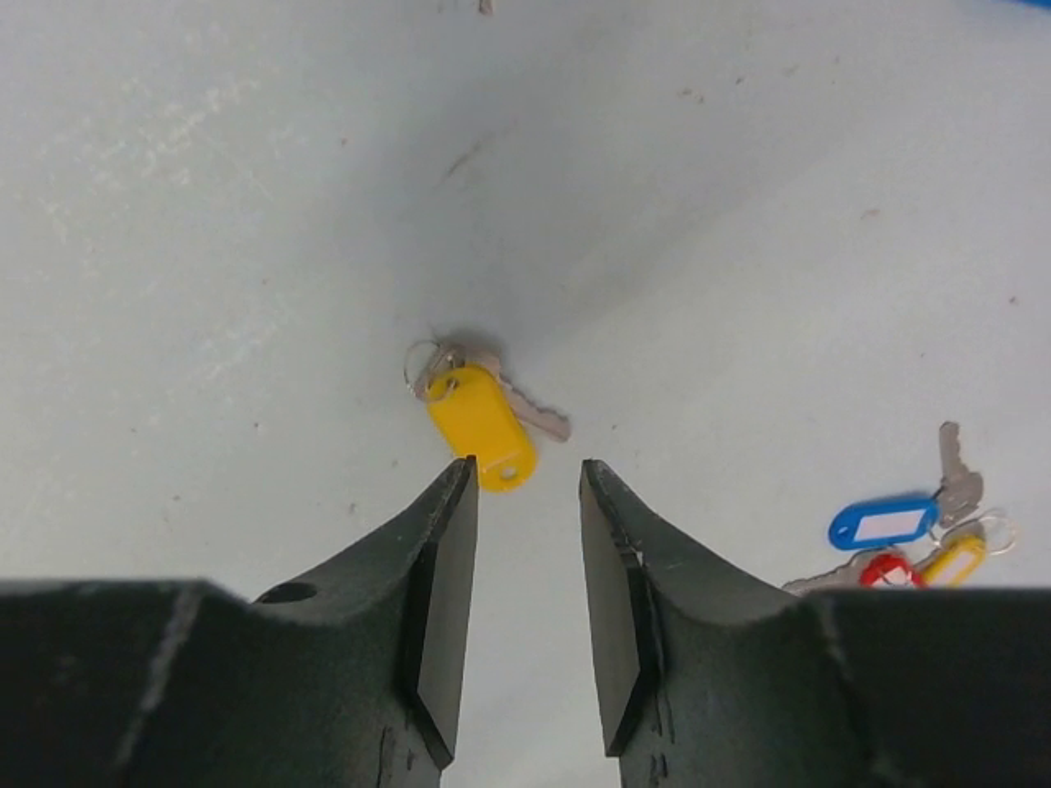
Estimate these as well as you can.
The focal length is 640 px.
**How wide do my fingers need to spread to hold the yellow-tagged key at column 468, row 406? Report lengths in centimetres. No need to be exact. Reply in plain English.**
Looks like 2 cm.

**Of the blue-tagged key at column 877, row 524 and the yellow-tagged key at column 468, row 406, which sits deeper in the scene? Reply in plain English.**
It's the blue-tagged key.

